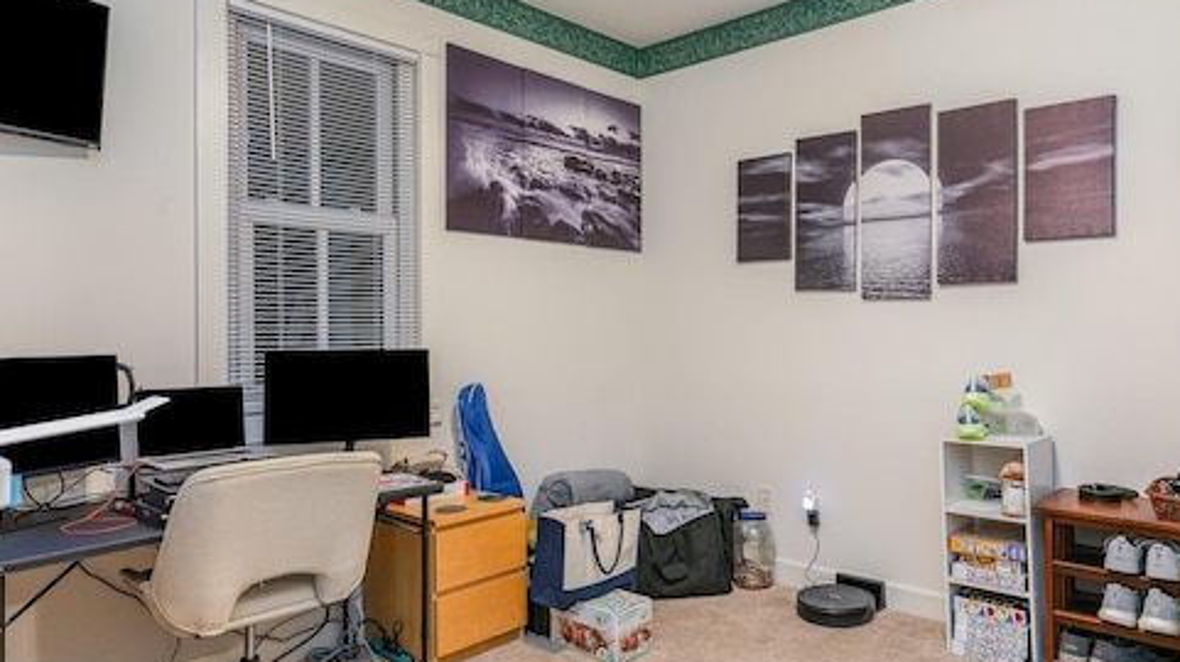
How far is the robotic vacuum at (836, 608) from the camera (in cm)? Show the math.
Endpoints: (795, 605), (877, 605)
Actual size ≈ 34.1 cm
Size in pixels = 877 - 795 = 82 px
Focal length ≈ 810 px
Depth = focal length * actual size / size in pixels = 810 * 34.1 / 82 = 336.8 cm
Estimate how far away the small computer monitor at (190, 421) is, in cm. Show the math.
Endpoints: (138, 424), (245, 417)
Actual size ≈ 34.5 cm
Size in pixels = sqrt((245 - 138)^2 + (424 - 417)^2) = 107 px
Depth = focal length * actual size / size in pixels = 810 * 34.5 / 107 = 261.2 cm
